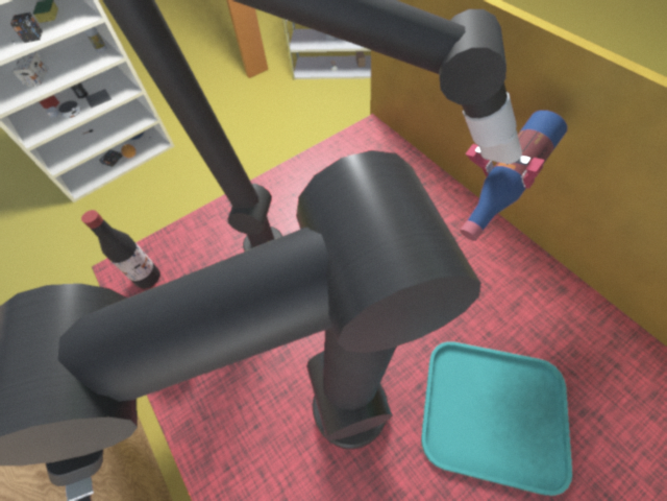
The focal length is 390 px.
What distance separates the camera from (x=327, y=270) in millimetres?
263

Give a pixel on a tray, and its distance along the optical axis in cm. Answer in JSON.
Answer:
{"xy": [497, 418], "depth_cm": 70.2}

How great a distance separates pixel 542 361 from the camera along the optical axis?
2.424 ft

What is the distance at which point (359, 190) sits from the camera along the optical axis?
0.266 meters

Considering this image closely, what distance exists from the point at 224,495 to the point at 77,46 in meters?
2.007

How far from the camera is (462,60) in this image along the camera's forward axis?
42.9cm

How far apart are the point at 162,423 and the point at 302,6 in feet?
2.375

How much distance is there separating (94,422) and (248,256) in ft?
0.544

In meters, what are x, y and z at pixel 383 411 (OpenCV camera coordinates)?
(0.070, 0.228, 0.556)

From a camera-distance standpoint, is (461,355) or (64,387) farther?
(461,355)

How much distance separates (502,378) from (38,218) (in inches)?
85.39

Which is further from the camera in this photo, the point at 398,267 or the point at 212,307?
the point at 212,307

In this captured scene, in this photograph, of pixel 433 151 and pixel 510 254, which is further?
pixel 433 151

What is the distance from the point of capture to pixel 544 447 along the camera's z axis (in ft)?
2.207

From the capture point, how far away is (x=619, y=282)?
0.765m

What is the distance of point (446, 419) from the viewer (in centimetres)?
70.6

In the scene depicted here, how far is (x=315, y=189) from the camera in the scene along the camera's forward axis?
0.286 m

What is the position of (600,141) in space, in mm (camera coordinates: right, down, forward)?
(441, -180, 648)

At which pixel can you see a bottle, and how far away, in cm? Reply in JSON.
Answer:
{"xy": [510, 177], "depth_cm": 60.1}
